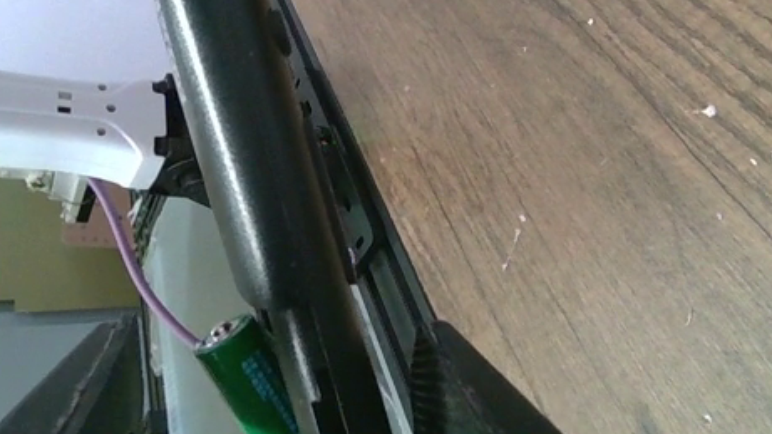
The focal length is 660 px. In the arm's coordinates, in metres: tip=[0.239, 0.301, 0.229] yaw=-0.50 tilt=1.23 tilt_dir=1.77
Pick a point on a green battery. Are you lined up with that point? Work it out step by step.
Green battery: pixel (235, 354)
Where the gripper would land if lowered vertically: (303, 359)
Gap right in the image: about 0.000 m
Gap up in the image: about 0.001 m
Image right, in the arm's axes = (cos(yaw), sin(yaw)) = (cos(-0.50), sin(-0.50)) = (0.878, -0.479)
Image up, in the arm's axes = (-sin(yaw), cos(yaw)) = (0.479, 0.878)
Move = gap right * image right + gap up * image up = 0.000 * (0.878, -0.479) + 0.001 * (0.479, 0.878) = (0.000, 0.001) m
Goal = tip + move = (0.239, 0.301) + (0.000, 0.001) = (0.239, 0.302) m
Length of the move = sqrt(0.000^2 + 0.001^2) = 0.001 m
Lined up (within 0.02 m)? 0.001 < 0.02, so yes
